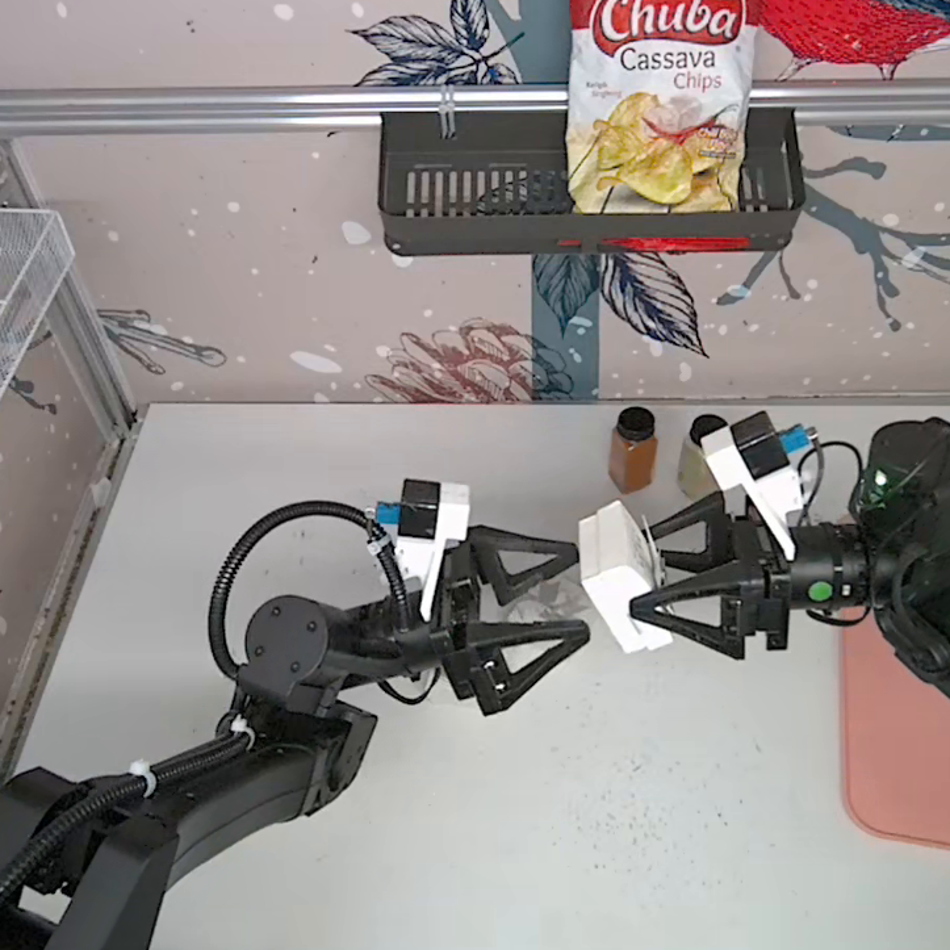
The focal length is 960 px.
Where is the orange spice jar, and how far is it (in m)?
(635, 435), 1.073 m
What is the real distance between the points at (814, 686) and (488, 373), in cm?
56.0
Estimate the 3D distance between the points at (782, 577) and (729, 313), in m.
0.646
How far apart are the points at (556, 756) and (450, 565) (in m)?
0.326
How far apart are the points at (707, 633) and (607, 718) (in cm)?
35.8
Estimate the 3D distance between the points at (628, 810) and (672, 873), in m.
0.068
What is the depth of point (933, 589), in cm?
60.3
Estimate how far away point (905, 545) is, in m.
0.600
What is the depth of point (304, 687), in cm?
61.1
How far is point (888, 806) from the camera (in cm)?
88.9
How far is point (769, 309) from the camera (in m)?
1.176
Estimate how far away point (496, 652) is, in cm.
63.1
